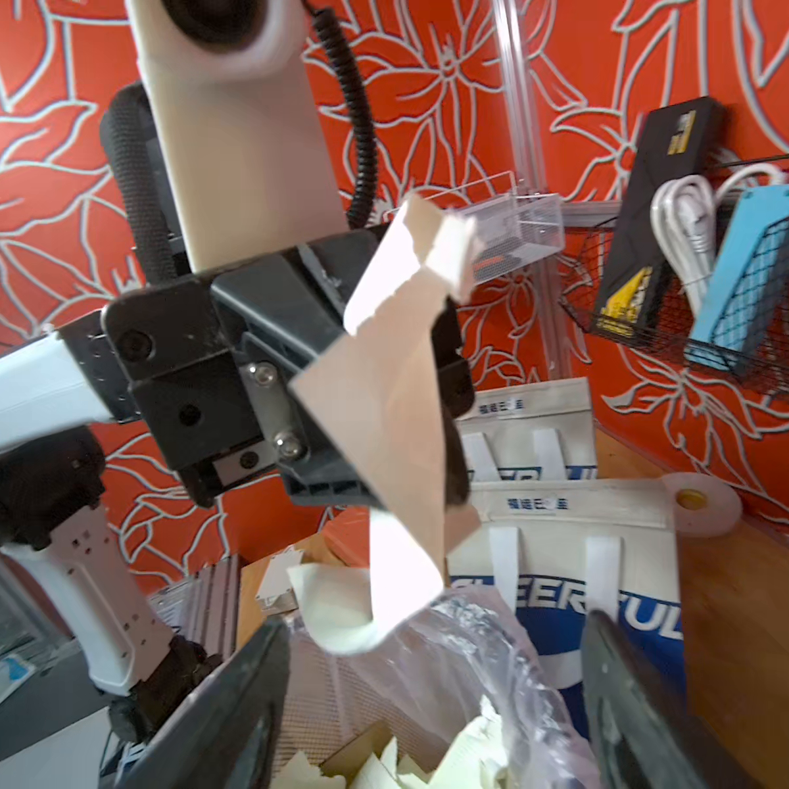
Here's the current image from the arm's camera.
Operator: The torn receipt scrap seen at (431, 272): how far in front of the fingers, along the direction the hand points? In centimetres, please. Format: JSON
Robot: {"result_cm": 0.7}
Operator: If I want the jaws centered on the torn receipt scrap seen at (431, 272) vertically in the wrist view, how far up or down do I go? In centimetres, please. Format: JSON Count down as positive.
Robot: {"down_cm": -7.2}
